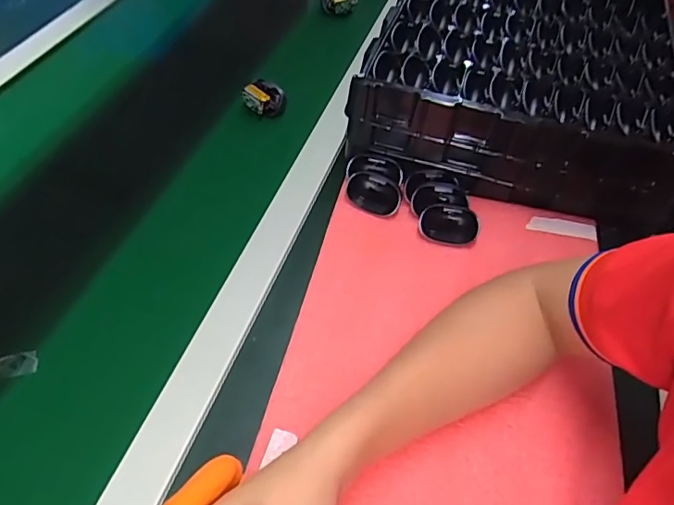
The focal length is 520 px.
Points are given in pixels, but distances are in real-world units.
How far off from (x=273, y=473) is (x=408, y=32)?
53.9 cm

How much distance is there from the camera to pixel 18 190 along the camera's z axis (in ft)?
3.30

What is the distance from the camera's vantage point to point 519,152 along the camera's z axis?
520 mm

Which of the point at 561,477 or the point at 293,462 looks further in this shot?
the point at 561,477

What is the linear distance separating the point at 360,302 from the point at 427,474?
0.16 meters

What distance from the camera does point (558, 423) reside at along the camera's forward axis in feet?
1.34

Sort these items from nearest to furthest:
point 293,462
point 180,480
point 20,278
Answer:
point 293,462, point 180,480, point 20,278

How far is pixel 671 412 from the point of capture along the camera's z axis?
0.963 ft

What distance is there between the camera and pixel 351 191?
556mm

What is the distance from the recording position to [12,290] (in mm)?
1025

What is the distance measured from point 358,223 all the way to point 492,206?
15.0 cm

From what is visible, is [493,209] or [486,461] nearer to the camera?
[486,461]

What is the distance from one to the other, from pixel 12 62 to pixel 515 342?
0.76 m

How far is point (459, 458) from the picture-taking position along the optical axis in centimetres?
39.0

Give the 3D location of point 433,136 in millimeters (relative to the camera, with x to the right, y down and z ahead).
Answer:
(100, -120, 537)

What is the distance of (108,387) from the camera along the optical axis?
1.15 m

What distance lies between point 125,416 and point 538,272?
3.490 ft

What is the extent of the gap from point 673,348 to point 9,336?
1.08 meters

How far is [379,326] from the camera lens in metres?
0.47

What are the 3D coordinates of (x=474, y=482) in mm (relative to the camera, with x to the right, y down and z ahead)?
(101, 168, 379)

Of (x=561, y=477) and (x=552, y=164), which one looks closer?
(x=561, y=477)

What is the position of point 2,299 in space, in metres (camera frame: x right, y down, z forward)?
(-0.645, 0.090, 1.013)

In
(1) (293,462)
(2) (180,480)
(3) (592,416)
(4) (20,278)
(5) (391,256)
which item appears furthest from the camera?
(4) (20,278)
